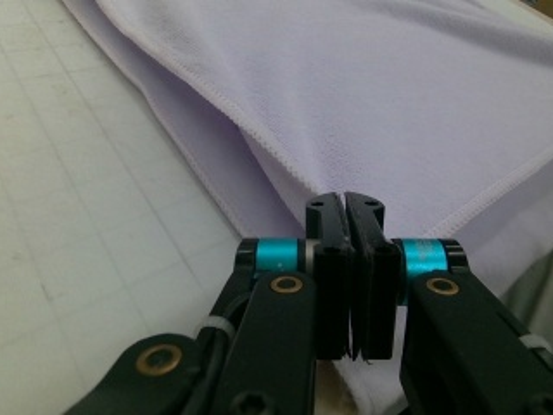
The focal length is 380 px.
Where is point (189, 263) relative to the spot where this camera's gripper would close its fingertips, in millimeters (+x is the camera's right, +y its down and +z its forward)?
(-48, 12, 20)

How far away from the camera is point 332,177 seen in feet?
0.539

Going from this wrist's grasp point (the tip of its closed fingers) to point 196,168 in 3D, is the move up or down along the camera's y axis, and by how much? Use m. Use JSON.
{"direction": "up", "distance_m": 0.023}

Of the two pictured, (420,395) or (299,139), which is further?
(299,139)

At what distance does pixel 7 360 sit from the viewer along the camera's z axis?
0.345 ft

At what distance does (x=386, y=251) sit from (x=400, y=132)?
0.133 meters

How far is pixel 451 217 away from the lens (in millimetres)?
158

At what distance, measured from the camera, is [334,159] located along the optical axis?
171 millimetres

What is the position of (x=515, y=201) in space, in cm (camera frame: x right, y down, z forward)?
(12.1, -0.3, 18.0)

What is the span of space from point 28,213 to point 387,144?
15.4 centimetres

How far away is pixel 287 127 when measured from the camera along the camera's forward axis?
0.579 ft

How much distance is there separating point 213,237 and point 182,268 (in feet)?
0.054

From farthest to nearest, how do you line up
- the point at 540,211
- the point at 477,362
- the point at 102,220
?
1. the point at 540,211
2. the point at 102,220
3. the point at 477,362

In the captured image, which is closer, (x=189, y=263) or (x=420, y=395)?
(x=420, y=395)

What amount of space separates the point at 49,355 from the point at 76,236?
4.0cm

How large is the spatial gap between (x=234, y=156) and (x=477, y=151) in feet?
0.423

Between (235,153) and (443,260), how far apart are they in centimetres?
10.9

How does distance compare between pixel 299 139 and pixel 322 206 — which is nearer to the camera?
pixel 322 206

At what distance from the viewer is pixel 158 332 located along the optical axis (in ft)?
0.380

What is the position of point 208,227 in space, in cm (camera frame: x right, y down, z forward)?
(-2.5, 0.7, 14.3)

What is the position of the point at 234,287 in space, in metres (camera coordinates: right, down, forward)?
(-0.009, 0.017, 0.078)

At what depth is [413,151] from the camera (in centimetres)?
18.6

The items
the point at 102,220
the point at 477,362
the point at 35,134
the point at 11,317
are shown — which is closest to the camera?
the point at 477,362

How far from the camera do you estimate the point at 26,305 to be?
0.115 metres

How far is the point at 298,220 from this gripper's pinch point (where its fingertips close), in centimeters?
2.8

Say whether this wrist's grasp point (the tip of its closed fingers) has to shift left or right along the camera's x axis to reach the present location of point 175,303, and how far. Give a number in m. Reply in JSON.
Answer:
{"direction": "left", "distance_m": 0.050}

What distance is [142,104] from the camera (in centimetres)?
18.1
